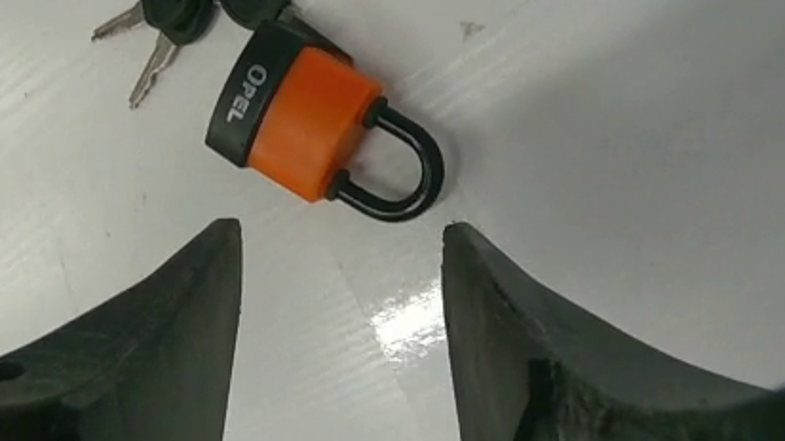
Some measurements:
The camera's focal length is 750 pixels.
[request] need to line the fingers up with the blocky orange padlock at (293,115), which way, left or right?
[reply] I'm going with left.
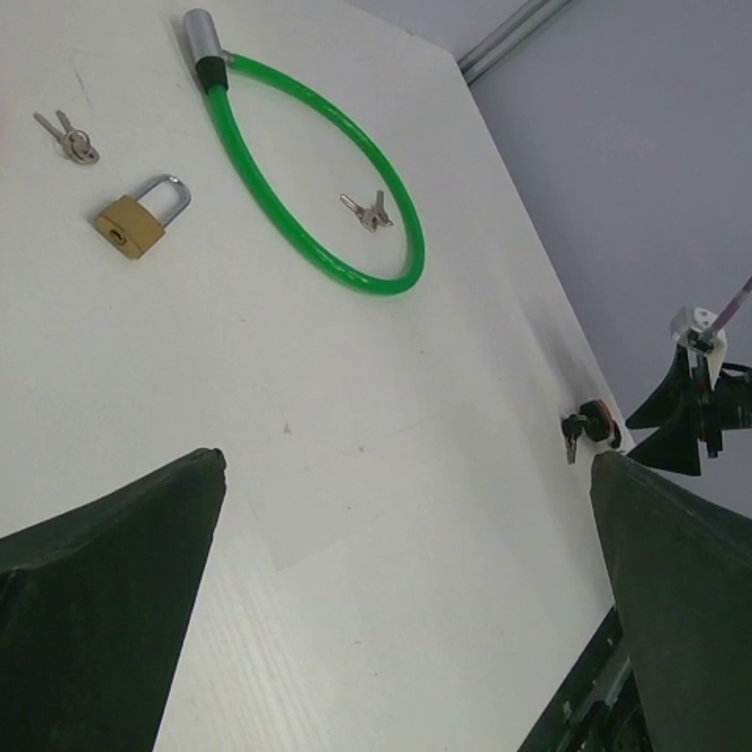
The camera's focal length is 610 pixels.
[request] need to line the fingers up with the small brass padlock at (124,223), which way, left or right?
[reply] I'm going with left.
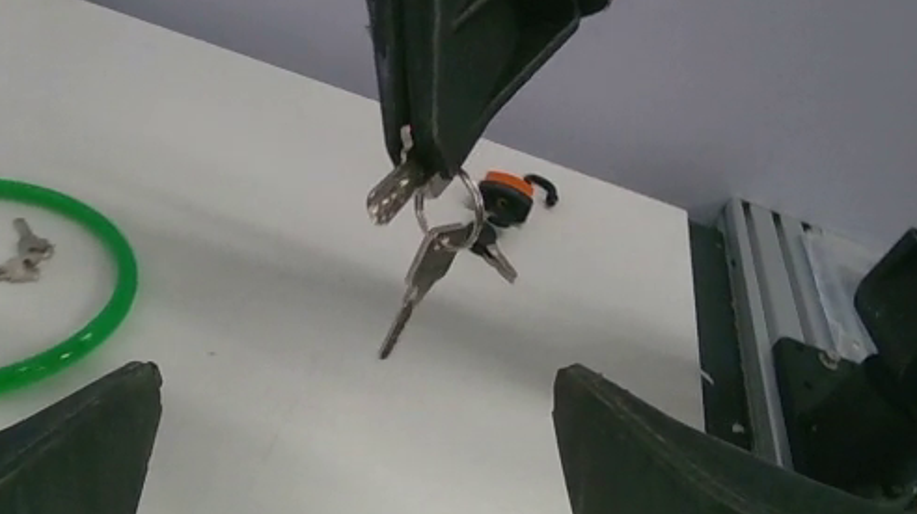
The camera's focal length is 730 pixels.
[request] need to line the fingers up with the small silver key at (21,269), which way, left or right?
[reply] I'm going with left.
